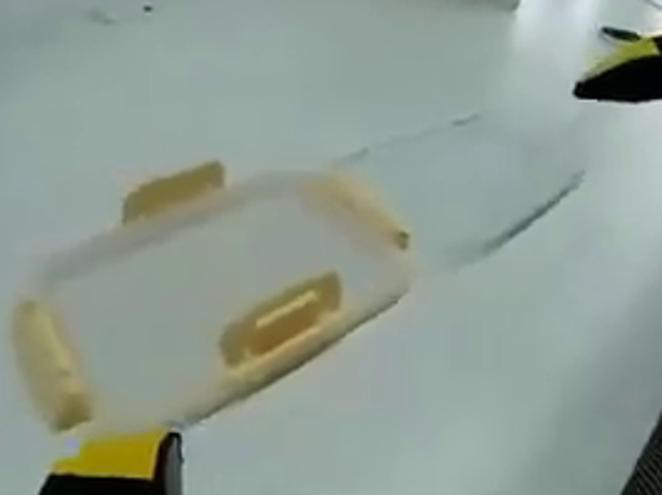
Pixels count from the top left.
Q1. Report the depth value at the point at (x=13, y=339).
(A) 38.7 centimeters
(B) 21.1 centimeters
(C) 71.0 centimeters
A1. (B)

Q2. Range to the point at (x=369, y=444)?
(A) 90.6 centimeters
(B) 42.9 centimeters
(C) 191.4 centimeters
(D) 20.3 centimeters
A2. (D)

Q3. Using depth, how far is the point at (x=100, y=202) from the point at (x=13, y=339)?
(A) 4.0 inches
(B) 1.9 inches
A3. (A)

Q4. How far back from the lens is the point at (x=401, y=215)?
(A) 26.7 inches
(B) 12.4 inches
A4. (B)

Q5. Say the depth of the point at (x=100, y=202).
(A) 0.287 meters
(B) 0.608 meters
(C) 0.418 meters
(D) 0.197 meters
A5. (A)

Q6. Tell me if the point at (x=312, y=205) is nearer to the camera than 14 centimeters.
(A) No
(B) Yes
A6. (A)

